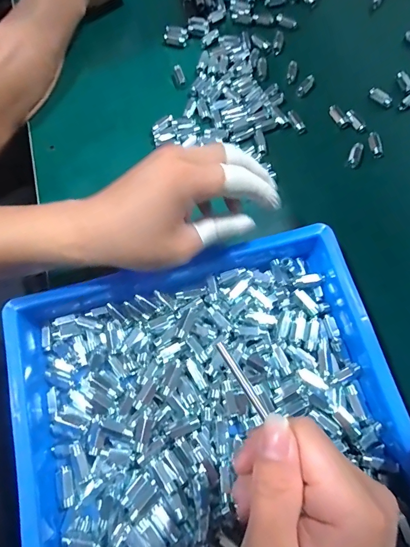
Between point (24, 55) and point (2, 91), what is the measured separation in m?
0.050

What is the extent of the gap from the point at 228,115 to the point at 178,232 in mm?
229

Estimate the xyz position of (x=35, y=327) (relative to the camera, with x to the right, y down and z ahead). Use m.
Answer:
(-0.150, 0.048, 0.308)

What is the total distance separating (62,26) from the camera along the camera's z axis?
16.38 inches

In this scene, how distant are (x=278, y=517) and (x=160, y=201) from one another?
183mm

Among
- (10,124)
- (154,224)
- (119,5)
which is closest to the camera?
(154,224)

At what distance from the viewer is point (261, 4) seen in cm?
46.9

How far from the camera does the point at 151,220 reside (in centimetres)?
22.8

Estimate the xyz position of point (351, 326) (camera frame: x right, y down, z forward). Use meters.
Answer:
(0.129, 0.046, 0.305)

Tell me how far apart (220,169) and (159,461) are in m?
0.226

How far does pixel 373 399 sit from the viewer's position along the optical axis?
28.5 centimetres

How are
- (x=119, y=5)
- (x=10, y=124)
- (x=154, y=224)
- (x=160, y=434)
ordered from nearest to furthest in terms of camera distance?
(x=154, y=224) → (x=160, y=434) → (x=10, y=124) → (x=119, y=5)

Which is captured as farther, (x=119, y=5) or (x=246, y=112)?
(x=119, y=5)

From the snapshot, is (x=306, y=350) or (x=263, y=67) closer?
(x=306, y=350)

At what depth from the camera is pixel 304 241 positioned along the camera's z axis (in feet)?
1.029

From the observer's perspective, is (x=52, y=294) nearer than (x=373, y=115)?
Yes

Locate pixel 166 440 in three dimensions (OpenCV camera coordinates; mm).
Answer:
(-30, 132, 275)

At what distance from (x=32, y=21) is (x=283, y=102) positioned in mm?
298

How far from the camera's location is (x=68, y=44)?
431 mm

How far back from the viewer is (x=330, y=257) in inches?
12.31

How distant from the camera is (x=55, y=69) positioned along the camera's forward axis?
1.379 ft

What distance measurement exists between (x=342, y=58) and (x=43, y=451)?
53.4cm

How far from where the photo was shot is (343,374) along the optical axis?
289mm
